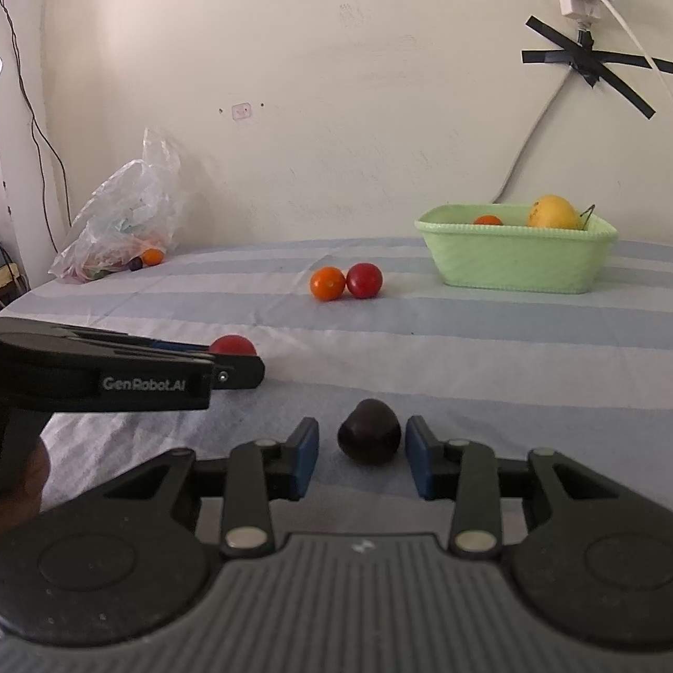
(1) For the orange tomato near (327, 283) to end up at the yellow fruit near (552, 211), does it shift right or left?
Solution: Right
(2) Relative to the red tomato near (365, 279), is the dark plum up or down in the image?
Solution: Down
(3) Direction in the image for moving the dark plum to the light green basket near (518, 256)? Answer up or down.
Solution: Up
(4) Is the red tomato near (365, 279) sitting left or right of the yellow fruit near (552, 211) in the photo?
Solution: Left
(5) In relation to the dark plum, is the yellow fruit near (552, 211) right or left in the image?
Solution: Right
(6) With the gripper camera view in mind, would the orange tomato near (327, 283) be narrower than 7 cm? (Y/N)
Solution: Y
(7) In screen terms, is the orange tomato near (327, 283) up or down from the dark plum?
Solution: Up
(8) camera fixed. does the light green basket near (518, 256) move left or right to get centred horizontally?
Solution: Left
